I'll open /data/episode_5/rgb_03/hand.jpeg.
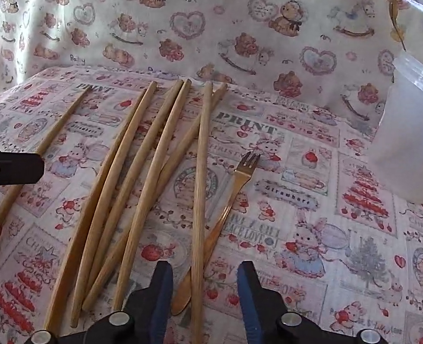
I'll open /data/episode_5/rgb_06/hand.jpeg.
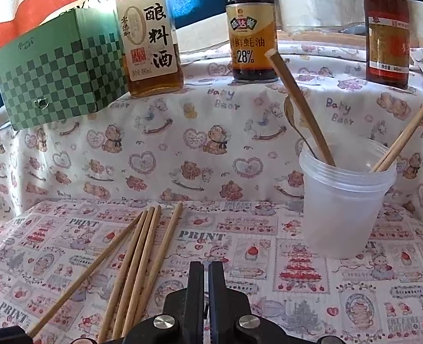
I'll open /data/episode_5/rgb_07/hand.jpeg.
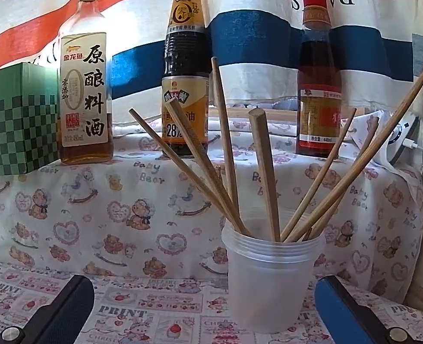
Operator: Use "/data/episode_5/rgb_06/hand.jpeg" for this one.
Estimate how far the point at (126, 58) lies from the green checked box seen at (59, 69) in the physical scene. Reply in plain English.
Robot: roughly 8.6 centimetres
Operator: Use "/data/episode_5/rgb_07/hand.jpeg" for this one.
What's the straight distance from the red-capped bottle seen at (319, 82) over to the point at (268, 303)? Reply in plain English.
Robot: Around 27.6 centimetres.
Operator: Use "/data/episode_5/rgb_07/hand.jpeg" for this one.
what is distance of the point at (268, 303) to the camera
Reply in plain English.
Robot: 21.2 centimetres from the camera.
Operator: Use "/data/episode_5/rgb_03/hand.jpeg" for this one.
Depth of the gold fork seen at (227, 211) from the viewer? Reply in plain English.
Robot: I'd estimate 15.8 centimetres.
